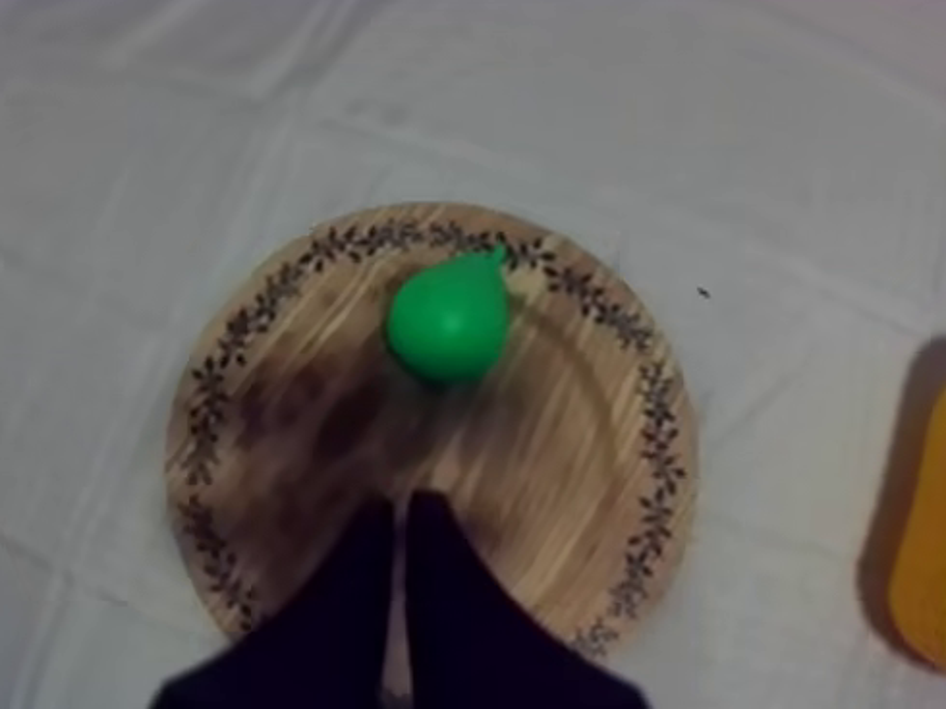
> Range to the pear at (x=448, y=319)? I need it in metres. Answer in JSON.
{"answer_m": 0.383}
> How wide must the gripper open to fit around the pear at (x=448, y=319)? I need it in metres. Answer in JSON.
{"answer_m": 0.070}
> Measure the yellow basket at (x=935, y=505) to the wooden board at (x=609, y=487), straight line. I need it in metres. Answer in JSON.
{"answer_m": 0.202}
